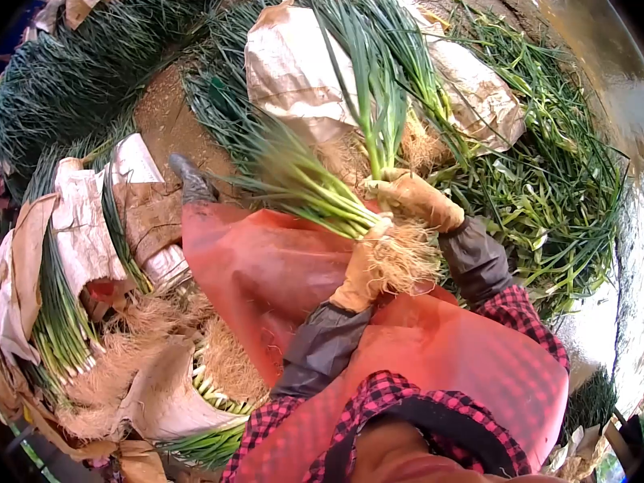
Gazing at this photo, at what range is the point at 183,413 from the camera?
0.464 metres

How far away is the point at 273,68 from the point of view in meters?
0.488

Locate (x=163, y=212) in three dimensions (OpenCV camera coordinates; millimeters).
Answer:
(-510, -96, 676)

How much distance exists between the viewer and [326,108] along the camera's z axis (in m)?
0.486

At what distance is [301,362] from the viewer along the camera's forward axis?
33.4cm

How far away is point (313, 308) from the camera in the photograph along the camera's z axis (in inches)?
15.90

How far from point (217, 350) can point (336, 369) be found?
35.5 cm

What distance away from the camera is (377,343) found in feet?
0.927

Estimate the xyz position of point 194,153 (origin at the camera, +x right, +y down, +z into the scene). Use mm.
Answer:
(-461, -319, 767)

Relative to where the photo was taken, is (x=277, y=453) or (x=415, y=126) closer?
(x=277, y=453)

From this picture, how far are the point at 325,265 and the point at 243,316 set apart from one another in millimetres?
172

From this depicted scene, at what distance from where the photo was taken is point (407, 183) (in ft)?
1.151

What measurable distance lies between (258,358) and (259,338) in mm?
52

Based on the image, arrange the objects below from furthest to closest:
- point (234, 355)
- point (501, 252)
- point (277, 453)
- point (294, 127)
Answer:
point (234, 355) → point (294, 127) → point (501, 252) → point (277, 453)

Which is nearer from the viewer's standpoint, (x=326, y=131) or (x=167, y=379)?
(x=326, y=131)

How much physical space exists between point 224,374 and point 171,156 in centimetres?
70.1

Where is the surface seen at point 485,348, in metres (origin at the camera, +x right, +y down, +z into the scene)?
(0.169, 0.110, 0.197)

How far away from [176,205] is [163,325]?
0.407m

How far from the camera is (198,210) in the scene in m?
0.548

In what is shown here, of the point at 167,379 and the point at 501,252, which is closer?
the point at 501,252

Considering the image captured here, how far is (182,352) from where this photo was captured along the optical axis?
1.872 feet

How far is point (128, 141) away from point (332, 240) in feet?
3.093

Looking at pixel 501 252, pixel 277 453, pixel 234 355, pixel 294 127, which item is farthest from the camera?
pixel 234 355
